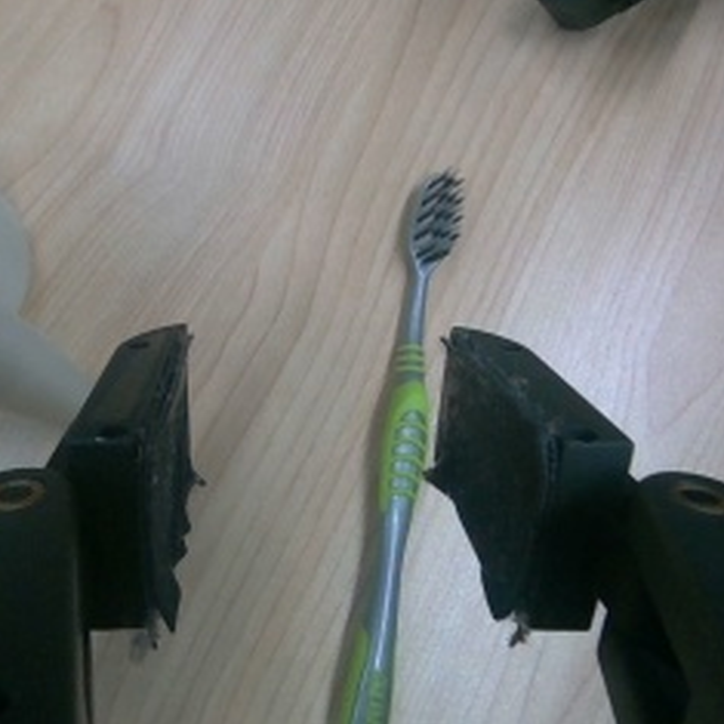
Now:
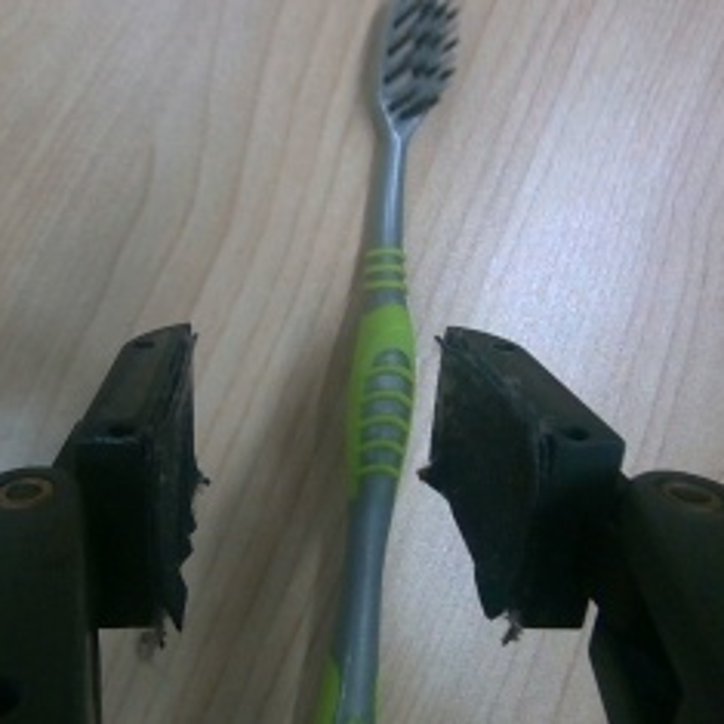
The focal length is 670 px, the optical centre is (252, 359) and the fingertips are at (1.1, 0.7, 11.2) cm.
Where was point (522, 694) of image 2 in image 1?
[528, 695]
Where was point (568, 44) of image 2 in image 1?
[538, 222]
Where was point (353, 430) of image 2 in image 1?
[385, 465]
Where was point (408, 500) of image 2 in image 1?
[423, 516]
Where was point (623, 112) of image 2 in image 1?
[576, 267]
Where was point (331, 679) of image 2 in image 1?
[362, 639]
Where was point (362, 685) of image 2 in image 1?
[382, 645]
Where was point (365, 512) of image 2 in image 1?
[390, 525]
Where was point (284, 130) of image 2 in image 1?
[346, 264]
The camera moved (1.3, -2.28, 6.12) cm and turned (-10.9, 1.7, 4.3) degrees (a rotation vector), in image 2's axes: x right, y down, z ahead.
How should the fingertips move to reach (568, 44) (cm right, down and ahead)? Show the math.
Same point in image 1: (538, 222)
Lens distortion: small
With the camera's turn undone = (538, 222) rotated by (10.9, -1.7, -4.3) degrees = (515, 63)
Parallax in x = 515 - 568 = -53 px
Pixels from centre = 515 - 252 = 263 px
Depth = (focal length * move right - pixels from centre * move ahead) / parallax = (670 * 1.3 - 263 * 6.12) / (-53) = (871 - 1609.56) / (-53) = -738.56 / (-53) = 13.9 cm
Right of the camera = (x - centre x) * depth / focal length = (568 - 252) * 13.9 / 670 = 6.6 cm
Down from the camera = (y - centre y) * depth / focal length = (44 - 359) * 13.9 / 670 = -6.5 cm
Offset = (right, down, depth) - fingertips = (6.6, -6.5, 13.9) - (1.1, 0.7, 11.2) = (5.5, -7.2, 2.7) cm
Between the fingers? no
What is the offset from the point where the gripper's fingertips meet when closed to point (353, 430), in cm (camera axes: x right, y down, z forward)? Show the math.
Same point in image 1: (385, 465)
Lens distortion: small
With the camera's turn undone = (385, 465) rotated by (10.9, -1.7, -4.3) degrees = (366, 327)
Parallax in y = 327 - 430 = -103 px
Pixels from centre = 327 - 359 = -32 px
Depth = (focal length * move down - pixels from centre * move ahead) / parallax = (670 * (-2.28) - (-32) * 6.12) / (-103) = (-1527.6 - (-195.84)) / (-103) = -1331.76 / (-103) = 12.9 cm
Right of the camera = (x - centre x) * depth / focal length = (353 - 252) * 12.9 / 670 = 1.9 cm
Down from the camera = (y - centre y) * depth / focal length = (430 - 359) * 12.9 / 670 = 1.4 cm
Offset = (right, down, depth) - fingertips = (1.9, 1.4, 12.9) - (1.1, 0.7, 11.2) = (0.8, 0.7, 1.7) cm
Between the fingers? maybe
